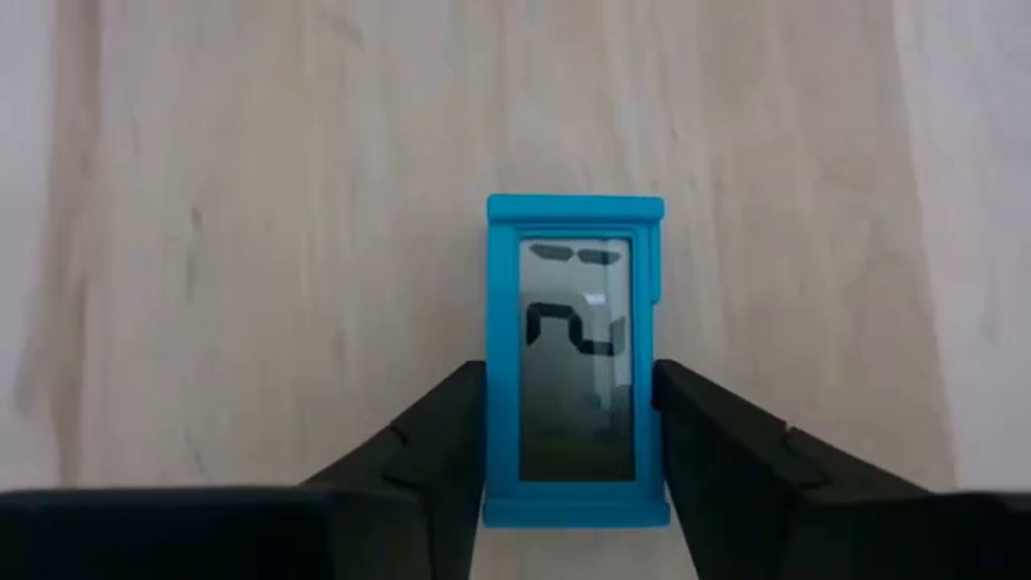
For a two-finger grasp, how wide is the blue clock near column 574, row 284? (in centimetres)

3.1 centimetres.

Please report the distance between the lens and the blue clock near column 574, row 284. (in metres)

0.101 metres.

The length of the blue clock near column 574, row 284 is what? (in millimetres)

61 millimetres.

